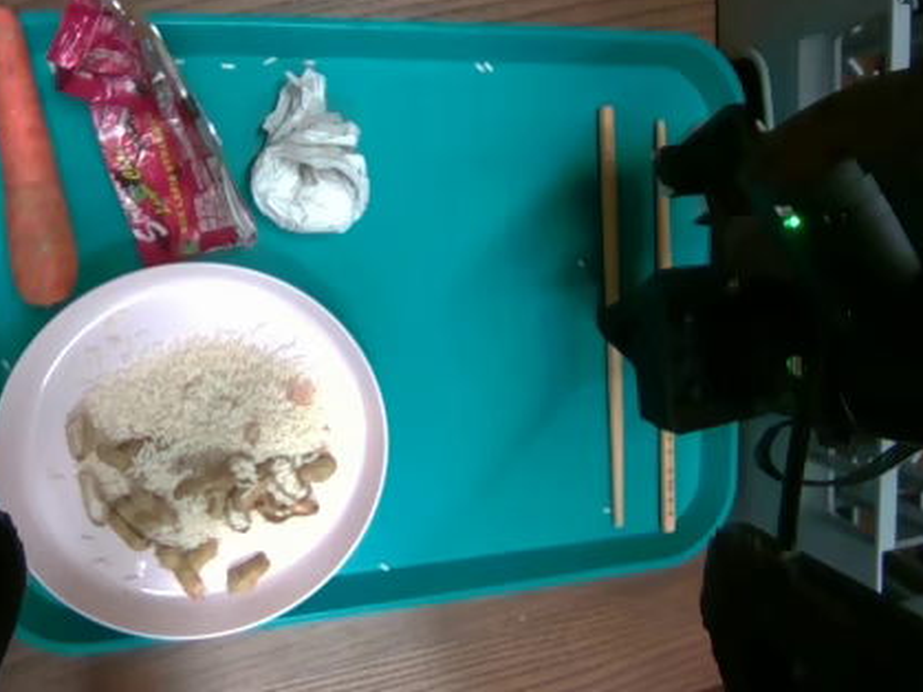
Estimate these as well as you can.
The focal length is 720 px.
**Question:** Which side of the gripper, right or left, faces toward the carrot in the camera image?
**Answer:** left

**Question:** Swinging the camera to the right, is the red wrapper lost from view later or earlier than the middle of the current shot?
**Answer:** earlier

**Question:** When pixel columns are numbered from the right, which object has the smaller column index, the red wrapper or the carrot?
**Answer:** the red wrapper

